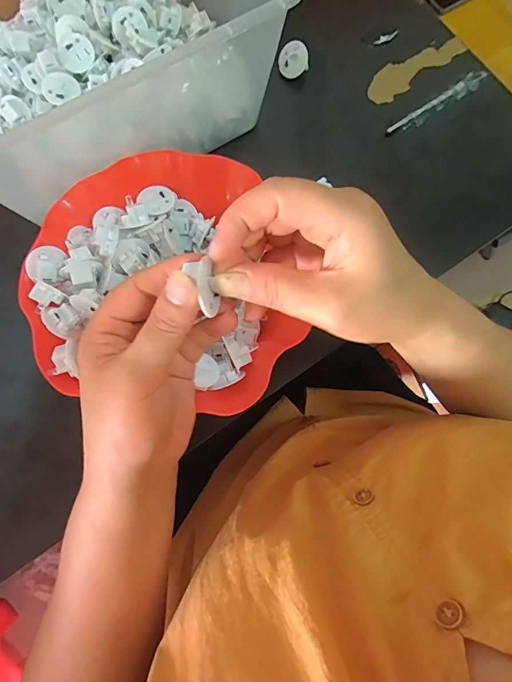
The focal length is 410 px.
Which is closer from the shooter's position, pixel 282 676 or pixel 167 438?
pixel 282 676

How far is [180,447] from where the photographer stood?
25.4 centimetres

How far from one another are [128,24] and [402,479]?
459mm

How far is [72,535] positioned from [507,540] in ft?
0.77

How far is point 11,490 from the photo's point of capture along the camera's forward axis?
1.153 ft

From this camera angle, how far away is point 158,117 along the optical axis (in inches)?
14.45

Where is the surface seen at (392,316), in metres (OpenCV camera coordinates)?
(0.073, -0.013, 0.216)

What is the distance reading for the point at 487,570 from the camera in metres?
0.20

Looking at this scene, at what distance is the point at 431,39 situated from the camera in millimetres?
459

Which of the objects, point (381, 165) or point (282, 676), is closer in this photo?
point (282, 676)

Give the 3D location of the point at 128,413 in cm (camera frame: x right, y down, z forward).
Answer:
(-6.5, 3.7, 20.8)

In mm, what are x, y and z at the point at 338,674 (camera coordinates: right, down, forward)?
(34, 140, 171)

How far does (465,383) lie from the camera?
0.29 meters

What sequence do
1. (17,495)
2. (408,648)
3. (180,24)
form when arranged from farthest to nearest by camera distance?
1. (180,24)
2. (17,495)
3. (408,648)

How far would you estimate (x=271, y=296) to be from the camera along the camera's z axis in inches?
8.31

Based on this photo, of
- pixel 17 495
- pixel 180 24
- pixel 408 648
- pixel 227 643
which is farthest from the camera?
pixel 180 24

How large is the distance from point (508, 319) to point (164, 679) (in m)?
0.81

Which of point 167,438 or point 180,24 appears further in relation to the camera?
point 180,24

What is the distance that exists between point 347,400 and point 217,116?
1.053ft

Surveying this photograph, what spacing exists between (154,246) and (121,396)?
0.570 feet

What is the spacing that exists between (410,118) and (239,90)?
7.28 inches

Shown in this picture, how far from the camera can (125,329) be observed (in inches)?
9.06

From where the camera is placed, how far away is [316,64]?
0.45 meters
